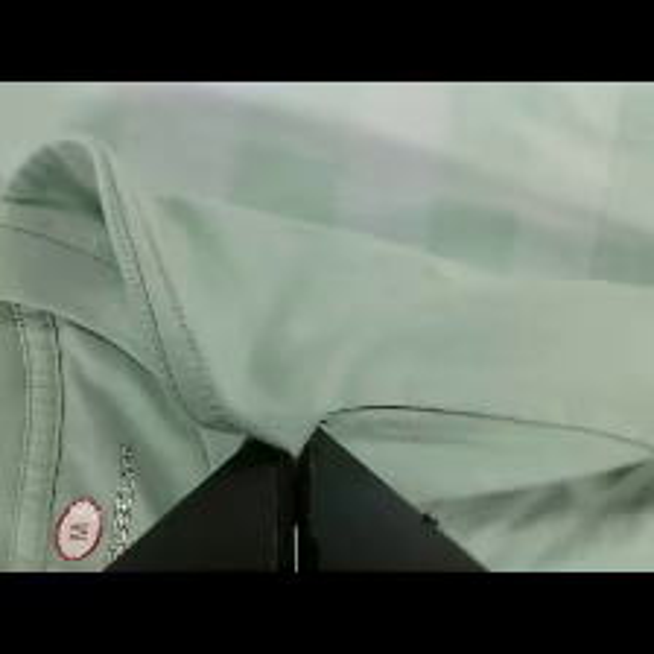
- what is distance of the spot at pixel (x=51, y=135) to the camera
A rough figure will do.
- About 215 mm
- Can you tell how far the spot at pixel (x=570, y=164) is from the camera? A rough figure will do.
- About 280 mm
- is the spot at pixel (x=570, y=275) nearer to camera compared to the spot at pixel (x=182, y=153)
- No
- Tell me the distance from the viewpoint to the spot at pixel (x=272, y=141). A rough figure will do.
- About 240 mm
- Depth of the spot at pixel (x=585, y=202) from the viewer? A rough figure will do.
- About 284 mm
- Looking at this photo, what's the depth of the spot at pixel (x=629, y=173)? A rough figure will do.
- About 290 mm
- How far is it from the spot at pixel (x=182, y=153) over to the spot at pixel (x=570, y=275)? A rough figure will do.
- About 160 mm
